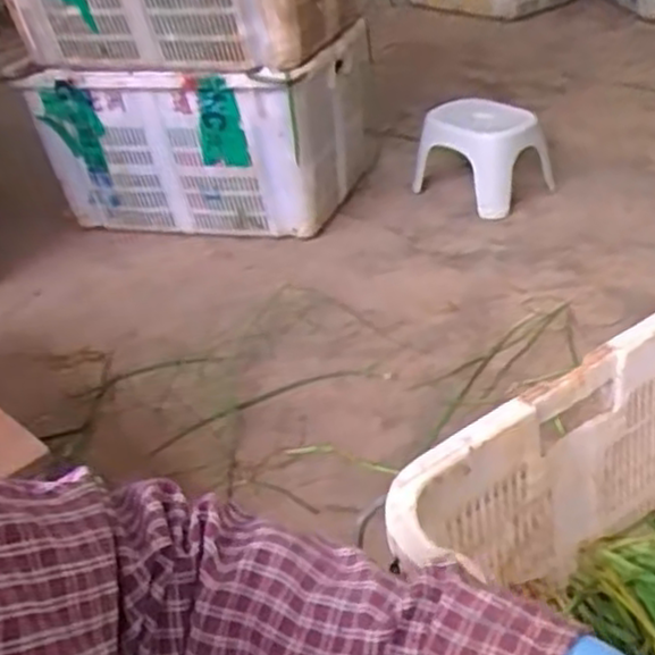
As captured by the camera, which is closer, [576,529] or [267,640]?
[267,640]

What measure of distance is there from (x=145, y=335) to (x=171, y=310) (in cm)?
6.7

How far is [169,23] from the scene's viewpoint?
1.509 meters

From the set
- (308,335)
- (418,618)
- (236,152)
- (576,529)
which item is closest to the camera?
(418,618)

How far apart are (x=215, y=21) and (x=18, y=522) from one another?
1.314 meters

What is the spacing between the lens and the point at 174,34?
1.524m

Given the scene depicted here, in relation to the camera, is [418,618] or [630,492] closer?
[418,618]

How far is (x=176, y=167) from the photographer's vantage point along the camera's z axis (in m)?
1.699

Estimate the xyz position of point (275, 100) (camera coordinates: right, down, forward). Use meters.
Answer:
(-0.091, -0.414, 1.573)

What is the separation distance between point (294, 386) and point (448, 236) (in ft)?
1.914

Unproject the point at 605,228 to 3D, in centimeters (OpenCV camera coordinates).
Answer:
(58.4, -20.9, 169.3)

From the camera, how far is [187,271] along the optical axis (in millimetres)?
1674

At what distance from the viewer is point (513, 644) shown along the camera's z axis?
30.8cm

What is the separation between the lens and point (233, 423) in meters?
1.300

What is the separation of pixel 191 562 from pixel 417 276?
1.295 m

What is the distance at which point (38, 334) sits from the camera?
1.564 m

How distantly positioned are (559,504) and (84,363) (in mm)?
953

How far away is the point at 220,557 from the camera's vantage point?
37.8 cm

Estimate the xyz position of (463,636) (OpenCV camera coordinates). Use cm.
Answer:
(5.4, 12.4, 31.7)

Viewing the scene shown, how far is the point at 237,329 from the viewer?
4.907ft

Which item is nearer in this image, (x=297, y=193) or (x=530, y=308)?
(x=530, y=308)

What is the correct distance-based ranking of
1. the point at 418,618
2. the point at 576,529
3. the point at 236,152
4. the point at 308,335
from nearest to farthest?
1. the point at 418,618
2. the point at 576,529
3. the point at 308,335
4. the point at 236,152

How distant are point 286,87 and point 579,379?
1.010 m
